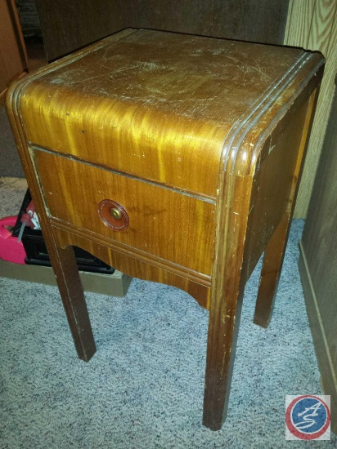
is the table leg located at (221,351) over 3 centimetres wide Yep.
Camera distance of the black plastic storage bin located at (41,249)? 159.3 centimetres.
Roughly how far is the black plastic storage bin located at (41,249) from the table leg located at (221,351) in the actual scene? 67.5 centimetres.
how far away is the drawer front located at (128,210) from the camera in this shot 102.7 centimetres.
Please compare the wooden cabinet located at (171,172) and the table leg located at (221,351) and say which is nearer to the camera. The wooden cabinet.
